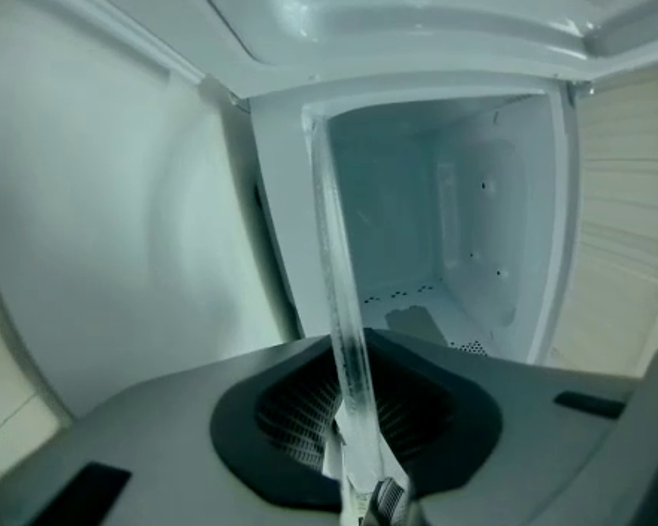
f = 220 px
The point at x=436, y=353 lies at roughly 81 mm from the camera.
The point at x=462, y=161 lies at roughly 233 mm from the camera.
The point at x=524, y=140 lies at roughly 131 mm from the camera.
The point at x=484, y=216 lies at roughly 224 mm from the camera.
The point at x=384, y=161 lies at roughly 307 mm from the camera.
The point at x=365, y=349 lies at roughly 101 mm from the camera.
